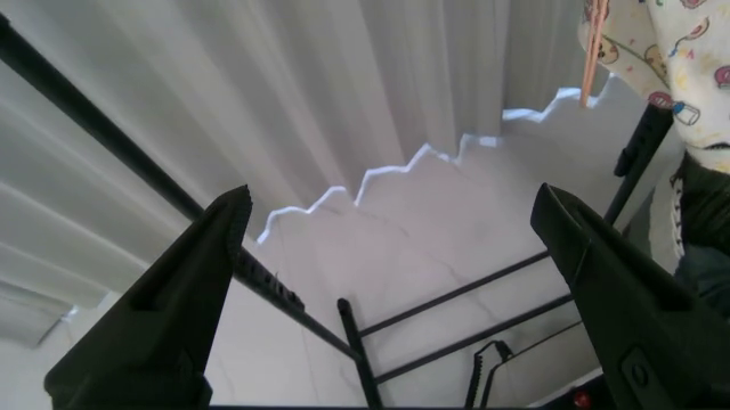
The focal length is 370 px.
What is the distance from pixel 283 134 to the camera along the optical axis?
1.16 metres

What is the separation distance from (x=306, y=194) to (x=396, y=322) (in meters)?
0.57

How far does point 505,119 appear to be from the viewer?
1410 mm

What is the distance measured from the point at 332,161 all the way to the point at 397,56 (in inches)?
15.86

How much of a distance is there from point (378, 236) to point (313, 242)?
24.2cm

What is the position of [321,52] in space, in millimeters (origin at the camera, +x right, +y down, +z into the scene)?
(-112, -413, 995)

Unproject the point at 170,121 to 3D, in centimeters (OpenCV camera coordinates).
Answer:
(-52.7, -23.3, 100.9)

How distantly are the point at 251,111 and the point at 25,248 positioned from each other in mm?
816

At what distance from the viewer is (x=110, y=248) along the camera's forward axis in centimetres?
125.7

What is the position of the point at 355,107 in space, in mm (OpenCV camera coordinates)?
(-24, -313, 1177)

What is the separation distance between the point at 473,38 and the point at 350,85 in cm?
38.2

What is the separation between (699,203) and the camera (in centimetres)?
98.7

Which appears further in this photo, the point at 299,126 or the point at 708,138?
the point at 299,126

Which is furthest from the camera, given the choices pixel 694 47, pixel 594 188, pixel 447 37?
pixel 594 188

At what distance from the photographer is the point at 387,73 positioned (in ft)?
3.60

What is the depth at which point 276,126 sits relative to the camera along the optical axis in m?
1.13

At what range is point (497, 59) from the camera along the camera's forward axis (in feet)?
3.67

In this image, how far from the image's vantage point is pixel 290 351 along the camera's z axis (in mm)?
1163

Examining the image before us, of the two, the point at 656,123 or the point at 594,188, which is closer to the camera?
the point at 656,123

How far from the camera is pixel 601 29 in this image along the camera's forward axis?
21.43 inches

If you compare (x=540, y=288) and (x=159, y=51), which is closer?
(x=159, y=51)

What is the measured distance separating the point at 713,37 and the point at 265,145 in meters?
1.02

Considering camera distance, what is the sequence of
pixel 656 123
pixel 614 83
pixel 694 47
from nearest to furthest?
pixel 694 47, pixel 656 123, pixel 614 83
